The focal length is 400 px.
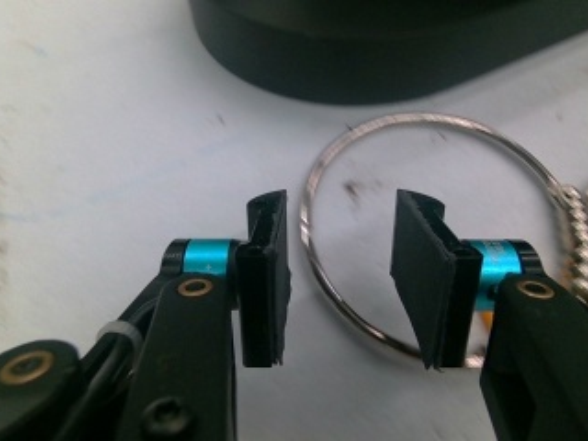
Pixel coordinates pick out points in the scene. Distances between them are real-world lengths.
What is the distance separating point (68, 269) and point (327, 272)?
0.080 metres

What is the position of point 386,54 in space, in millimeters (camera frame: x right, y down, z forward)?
(31, -56, 134)

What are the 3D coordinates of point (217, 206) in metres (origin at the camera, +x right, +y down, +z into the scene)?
(-0.025, -0.005, 0.133)

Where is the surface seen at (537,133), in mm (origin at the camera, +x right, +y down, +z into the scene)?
(89, -32, 142)

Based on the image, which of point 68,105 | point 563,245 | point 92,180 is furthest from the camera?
point 68,105

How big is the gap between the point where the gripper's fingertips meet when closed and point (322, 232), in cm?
1.5

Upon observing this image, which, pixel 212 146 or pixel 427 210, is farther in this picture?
pixel 212 146

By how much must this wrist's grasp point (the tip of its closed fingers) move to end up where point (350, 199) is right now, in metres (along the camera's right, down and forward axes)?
(0.005, -0.014, 0.019)

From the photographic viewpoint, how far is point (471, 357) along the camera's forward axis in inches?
3.79

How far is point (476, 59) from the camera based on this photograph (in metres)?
0.147

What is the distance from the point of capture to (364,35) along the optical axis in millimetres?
128

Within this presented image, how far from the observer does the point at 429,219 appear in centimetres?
8.2

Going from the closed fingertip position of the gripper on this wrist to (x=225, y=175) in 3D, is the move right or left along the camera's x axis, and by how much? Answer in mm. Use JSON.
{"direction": "left", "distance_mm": 37}

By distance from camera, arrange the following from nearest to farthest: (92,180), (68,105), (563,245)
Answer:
(563,245) → (92,180) → (68,105)

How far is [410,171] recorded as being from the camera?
137 millimetres

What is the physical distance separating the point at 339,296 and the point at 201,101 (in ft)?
0.316

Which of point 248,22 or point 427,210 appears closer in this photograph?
point 427,210

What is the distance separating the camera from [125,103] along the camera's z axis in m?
0.161

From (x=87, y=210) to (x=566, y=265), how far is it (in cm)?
15.3

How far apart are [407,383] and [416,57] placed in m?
0.105

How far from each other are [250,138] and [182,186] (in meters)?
0.031

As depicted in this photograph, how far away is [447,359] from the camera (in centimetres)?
7.4

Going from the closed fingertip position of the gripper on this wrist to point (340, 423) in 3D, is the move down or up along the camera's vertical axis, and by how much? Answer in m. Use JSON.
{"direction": "down", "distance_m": 0.043}

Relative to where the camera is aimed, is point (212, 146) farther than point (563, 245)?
Yes

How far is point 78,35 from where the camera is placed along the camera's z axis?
0.613ft

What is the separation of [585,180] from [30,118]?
0.207 metres

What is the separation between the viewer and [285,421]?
0.326ft
